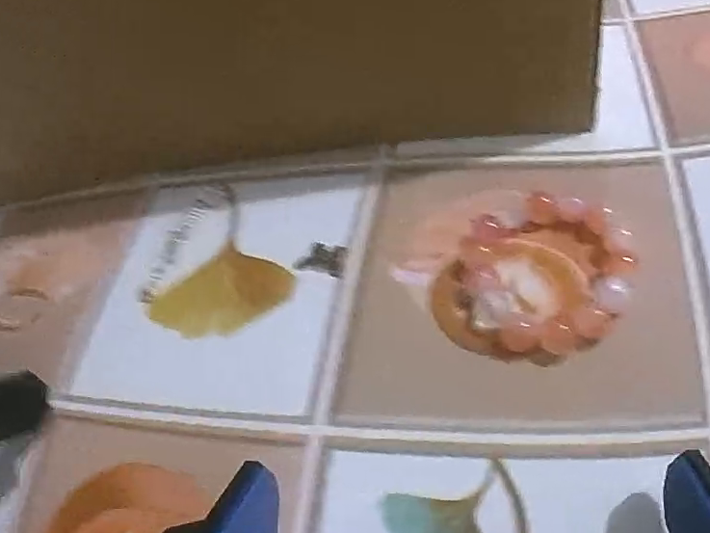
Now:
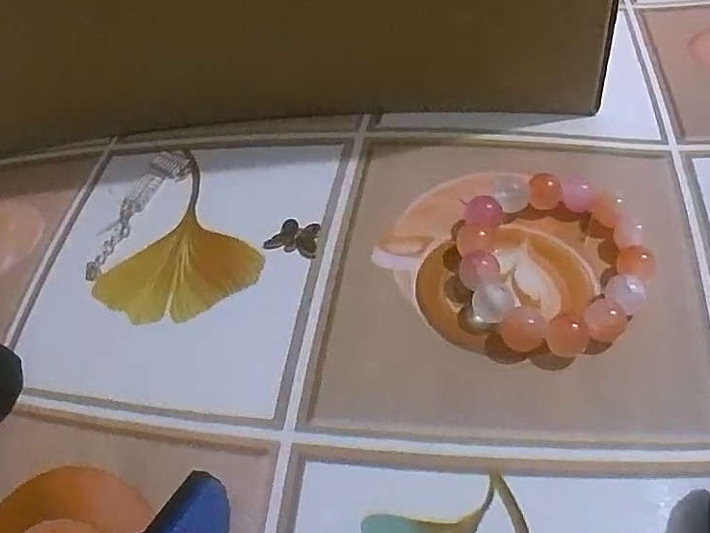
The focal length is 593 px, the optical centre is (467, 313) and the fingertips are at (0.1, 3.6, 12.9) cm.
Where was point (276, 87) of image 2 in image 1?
[301, 123]
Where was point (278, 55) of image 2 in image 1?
[301, 95]
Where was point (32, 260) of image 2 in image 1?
[88, 287]
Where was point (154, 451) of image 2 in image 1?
[204, 447]
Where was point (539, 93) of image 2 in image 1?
[536, 117]
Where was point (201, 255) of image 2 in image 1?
[240, 277]
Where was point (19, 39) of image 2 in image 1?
[64, 89]
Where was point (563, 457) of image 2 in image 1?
[555, 441]
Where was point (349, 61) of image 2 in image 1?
[363, 97]
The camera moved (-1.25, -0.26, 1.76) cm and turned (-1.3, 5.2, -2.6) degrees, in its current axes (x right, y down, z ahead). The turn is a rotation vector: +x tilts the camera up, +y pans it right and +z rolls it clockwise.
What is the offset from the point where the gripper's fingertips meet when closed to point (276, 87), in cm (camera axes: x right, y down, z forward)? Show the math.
Same point in image 1: (301, 123)
Lens distortion: too large to triangulate
Depth by eye ≈ 17.0 cm
Right of the camera ≈ -6.0 cm
Down from the camera ≈ -7.1 cm
Offset = (right, down, depth) − fingertips = (-6.0, -7.1, 17.0) − (0.1, 3.6, 12.9) = (-6.1, -10.7, 4.1) cm
Between the fingers? no
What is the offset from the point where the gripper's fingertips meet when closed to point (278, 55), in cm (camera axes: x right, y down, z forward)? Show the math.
Same point in image 1: (301, 95)
Lens distortion: too large to triangulate
Depth by eye ≈ 15.9 cm
Right of the camera ≈ -5.6 cm
Down from the camera ≈ -7.7 cm
Offset = (right, down, depth) − fingertips = (-5.6, -7.7, 15.9) − (0.1, 3.6, 12.9) = (-5.7, -11.3, 3.0) cm
Between the fingers? no
